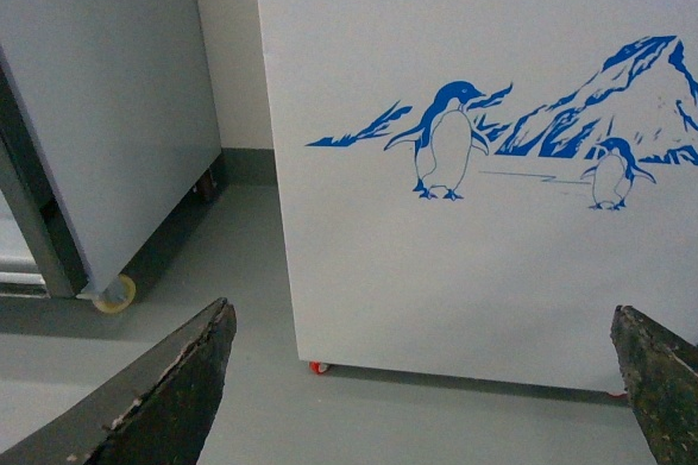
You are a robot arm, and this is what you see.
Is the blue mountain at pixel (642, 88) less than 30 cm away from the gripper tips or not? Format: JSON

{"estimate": false}

